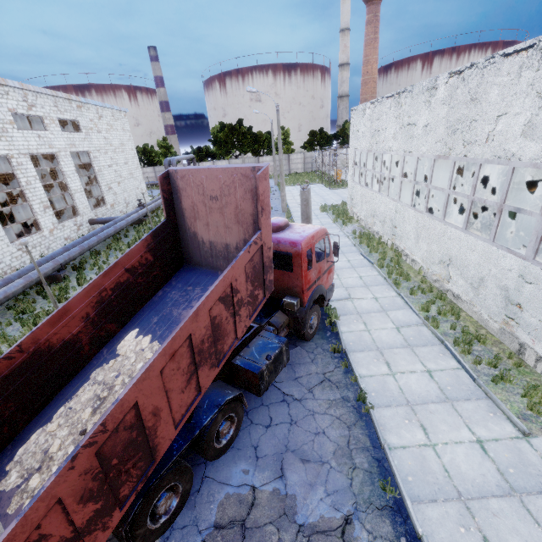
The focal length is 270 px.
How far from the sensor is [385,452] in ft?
19.0

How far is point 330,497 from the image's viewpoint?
523 cm

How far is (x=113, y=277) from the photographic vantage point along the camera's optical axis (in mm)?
6129

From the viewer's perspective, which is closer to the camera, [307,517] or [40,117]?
[307,517]

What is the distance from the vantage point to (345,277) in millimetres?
13195

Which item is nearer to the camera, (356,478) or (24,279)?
(356,478)

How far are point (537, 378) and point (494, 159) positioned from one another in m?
6.30

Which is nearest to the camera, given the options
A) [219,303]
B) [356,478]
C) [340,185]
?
[219,303]

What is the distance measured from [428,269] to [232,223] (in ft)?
32.8

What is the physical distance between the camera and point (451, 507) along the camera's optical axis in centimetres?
493

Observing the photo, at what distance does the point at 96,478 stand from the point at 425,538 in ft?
17.1

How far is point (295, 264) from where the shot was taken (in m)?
7.65

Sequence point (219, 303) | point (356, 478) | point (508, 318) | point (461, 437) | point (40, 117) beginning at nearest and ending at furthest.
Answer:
point (219, 303) → point (356, 478) → point (461, 437) → point (508, 318) → point (40, 117)

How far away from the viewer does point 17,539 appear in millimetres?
2785

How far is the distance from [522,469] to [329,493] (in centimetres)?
388

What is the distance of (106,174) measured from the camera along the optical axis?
28188mm

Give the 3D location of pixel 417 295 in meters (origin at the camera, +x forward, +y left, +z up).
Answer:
(11.20, -6.07, -1.03)

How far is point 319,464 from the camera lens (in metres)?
5.75

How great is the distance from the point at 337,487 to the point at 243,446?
84.8 inches

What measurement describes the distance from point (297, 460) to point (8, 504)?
4936 millimetres

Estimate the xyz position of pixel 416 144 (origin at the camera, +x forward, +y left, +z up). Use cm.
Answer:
(1227, -658, 573)

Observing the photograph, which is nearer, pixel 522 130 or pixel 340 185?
pixel 522 130

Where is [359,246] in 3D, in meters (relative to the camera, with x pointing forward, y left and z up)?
(16.69, -5.45, 1.54)
